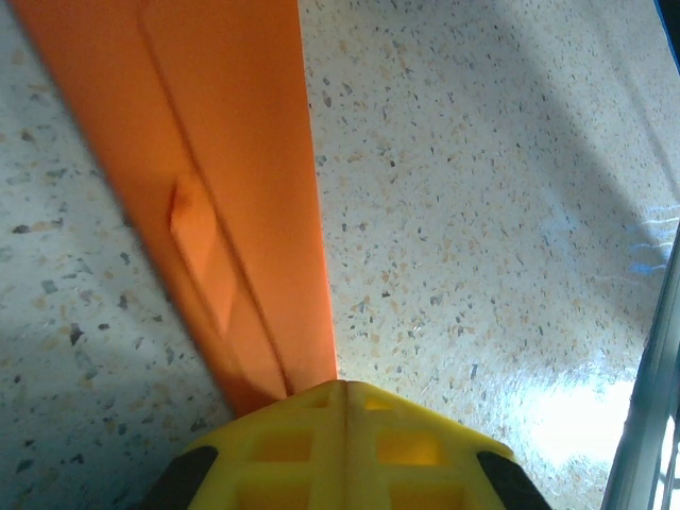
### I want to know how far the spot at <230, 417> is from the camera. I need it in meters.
0.084 m

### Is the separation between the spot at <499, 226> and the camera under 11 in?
Yes

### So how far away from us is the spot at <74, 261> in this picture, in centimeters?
7.2 cm

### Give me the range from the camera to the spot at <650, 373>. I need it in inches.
9.2 in

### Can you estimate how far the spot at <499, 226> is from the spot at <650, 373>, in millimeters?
159 mm

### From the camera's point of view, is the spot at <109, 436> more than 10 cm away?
No

